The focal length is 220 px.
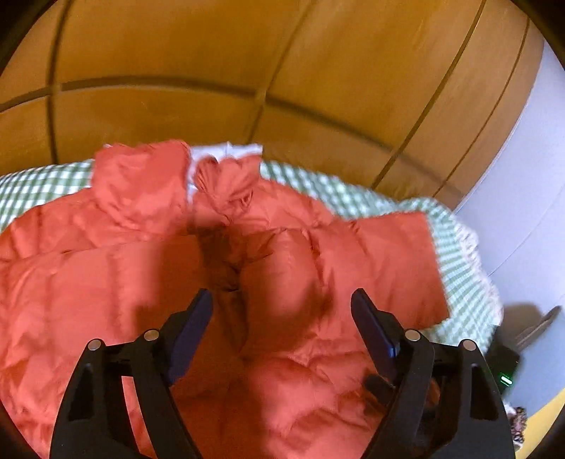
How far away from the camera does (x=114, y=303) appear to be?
4.75 inches

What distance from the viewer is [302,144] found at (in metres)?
0.420

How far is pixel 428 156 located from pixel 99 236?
2.558 ft

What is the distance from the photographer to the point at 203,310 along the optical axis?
92 millimetres

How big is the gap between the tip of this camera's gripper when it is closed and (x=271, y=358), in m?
0.066

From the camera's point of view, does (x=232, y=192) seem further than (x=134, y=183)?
Yes

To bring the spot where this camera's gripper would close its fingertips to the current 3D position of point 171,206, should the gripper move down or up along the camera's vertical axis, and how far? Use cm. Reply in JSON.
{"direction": "up", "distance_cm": 6.8}

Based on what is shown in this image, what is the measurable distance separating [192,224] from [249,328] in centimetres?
11.5

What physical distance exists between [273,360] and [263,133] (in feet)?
1.201

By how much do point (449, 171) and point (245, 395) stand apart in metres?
0.918

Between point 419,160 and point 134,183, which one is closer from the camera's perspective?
point 134,183

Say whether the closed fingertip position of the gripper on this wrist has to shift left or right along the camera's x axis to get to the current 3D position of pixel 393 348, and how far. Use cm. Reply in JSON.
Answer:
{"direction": "right", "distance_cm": 3.8}

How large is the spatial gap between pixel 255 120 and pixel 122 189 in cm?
25.7

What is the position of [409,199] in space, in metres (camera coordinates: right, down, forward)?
(0.463, -0.144, 0.706)

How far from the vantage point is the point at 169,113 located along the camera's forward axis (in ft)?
0.913

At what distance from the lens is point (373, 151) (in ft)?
1.577

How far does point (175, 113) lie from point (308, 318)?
349 mm

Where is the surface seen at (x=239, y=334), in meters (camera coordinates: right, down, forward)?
(-0.037, 0.080, 0.169)

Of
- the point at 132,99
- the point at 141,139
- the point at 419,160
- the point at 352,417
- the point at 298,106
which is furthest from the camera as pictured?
the point at 419,160

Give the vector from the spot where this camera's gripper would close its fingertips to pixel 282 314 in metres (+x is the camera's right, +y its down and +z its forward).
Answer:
(-0.001, 0.026, 0.039)

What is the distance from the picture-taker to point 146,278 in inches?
5.81

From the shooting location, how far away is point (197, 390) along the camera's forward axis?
122mm

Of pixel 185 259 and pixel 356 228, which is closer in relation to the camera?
pixel 185 259

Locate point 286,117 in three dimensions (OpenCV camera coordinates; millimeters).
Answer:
(5, -222, 359)

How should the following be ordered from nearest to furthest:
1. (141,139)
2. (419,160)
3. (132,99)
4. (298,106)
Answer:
1. (132,99)
2. (141,139)
3. (298,106)
4. (419,160)

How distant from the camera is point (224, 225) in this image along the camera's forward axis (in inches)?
8.98

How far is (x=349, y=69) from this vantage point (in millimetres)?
295
